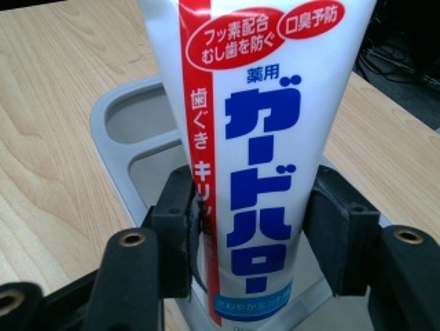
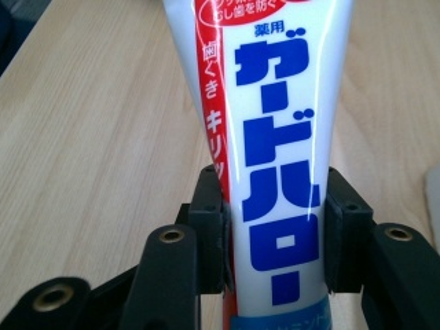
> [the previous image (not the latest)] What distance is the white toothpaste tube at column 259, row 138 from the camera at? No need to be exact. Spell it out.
Seven centimetres
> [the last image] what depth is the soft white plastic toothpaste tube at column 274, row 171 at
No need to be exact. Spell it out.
Eight centimetres
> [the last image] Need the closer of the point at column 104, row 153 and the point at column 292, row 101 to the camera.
The point at column 292, row 101
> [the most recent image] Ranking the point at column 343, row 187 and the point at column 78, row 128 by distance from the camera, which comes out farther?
The point at column 78, row 128
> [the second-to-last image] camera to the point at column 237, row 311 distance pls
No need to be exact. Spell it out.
Nine centimetres
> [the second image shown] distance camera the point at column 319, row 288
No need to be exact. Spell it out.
Eight centimetres
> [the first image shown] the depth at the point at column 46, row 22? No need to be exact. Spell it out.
Thirty-six centimetres
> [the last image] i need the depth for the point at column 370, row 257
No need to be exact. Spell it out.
Seven centimetres
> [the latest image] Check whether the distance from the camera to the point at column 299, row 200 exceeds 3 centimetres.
Yes
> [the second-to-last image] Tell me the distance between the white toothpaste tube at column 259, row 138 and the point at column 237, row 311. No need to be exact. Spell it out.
Six centimetres
